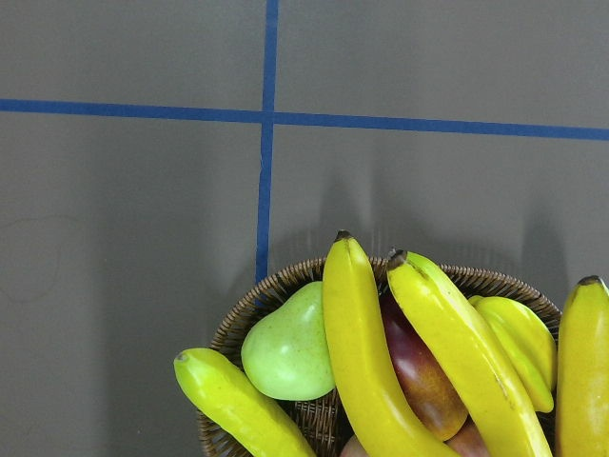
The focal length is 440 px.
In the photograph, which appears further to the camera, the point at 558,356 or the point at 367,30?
the point at 367,30

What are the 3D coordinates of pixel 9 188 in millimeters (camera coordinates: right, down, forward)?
(-247, -32, 365)

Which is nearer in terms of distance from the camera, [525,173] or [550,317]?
[550,317]

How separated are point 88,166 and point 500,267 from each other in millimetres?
366

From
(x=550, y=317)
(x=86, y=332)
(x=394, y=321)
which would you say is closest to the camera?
(x=394, y=321)

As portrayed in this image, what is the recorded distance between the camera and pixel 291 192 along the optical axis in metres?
0.377

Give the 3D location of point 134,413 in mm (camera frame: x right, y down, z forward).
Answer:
(-146, 160, 376)

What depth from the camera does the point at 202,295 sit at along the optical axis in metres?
0.376

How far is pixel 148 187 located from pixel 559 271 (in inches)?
14.46

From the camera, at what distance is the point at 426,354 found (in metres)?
0.312

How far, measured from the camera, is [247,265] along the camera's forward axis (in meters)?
0.377

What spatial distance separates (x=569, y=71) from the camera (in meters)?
0.387

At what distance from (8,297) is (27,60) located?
198mm

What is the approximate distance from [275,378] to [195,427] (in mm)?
125

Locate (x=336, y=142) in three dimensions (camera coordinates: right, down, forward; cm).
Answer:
(2.7, -7.3, 37.8)

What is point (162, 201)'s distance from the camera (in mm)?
372

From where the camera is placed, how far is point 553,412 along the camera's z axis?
335 millimetres

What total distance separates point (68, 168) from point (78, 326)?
0.133 metres

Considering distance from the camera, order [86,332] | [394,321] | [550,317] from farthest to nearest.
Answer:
[86,332], [550,317], [394,321]

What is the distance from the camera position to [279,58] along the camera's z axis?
14.69 inches

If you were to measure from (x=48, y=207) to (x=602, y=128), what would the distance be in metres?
0.487

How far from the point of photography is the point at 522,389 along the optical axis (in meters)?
0.291

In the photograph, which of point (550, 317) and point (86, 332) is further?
point (86, 332)
